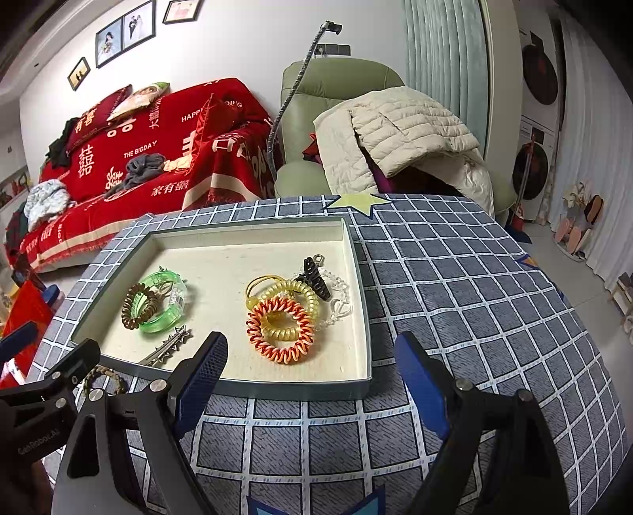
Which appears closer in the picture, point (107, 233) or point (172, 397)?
point (172, 397)

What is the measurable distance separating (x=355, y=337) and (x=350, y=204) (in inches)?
10.43

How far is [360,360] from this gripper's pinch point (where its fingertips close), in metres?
0.07

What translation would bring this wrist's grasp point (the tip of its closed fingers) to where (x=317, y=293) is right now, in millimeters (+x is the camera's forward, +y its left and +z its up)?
(100, -6, 15)

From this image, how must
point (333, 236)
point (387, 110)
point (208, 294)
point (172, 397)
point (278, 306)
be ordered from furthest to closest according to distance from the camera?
point (387, 110)
point (333, 236)
point (208, 294)
point (278, 306)
point (172, 397)

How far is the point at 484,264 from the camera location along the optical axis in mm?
260

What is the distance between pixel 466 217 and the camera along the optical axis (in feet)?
1.20

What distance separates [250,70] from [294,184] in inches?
50.76

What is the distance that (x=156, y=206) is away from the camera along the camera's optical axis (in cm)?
90.4

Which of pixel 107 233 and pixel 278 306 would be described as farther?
pixel 107 233

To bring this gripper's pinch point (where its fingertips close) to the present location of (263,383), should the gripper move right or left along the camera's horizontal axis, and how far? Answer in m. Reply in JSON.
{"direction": "left", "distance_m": 0.030}

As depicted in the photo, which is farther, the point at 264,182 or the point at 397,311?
the point at 264,182

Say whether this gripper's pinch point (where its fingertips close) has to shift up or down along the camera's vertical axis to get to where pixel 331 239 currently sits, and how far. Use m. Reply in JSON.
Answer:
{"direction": "up", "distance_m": 0.076}

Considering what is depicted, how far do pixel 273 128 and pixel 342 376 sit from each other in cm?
78.2

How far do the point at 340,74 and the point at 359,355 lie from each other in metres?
1.36

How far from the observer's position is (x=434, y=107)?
57.7cm

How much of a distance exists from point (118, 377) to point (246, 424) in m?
0.13

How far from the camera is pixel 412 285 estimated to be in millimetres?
244

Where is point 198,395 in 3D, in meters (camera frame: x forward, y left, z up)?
(0.072, 0.040, -0.044)

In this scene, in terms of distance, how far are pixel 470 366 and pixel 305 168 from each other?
72.1cm

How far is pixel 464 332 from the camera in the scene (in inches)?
7.38

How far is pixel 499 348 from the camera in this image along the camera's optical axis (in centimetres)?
16.8

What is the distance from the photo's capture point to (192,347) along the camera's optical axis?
0.19 metres

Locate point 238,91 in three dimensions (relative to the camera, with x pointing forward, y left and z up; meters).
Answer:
(1.183, 0.449, 1.127)

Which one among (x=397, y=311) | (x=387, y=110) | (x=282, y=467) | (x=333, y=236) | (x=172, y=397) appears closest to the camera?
(x=172, y=397)

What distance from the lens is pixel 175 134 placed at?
3.961 ft

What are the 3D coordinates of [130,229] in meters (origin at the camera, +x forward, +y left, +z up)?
(0.403, 0.376, 0.087)
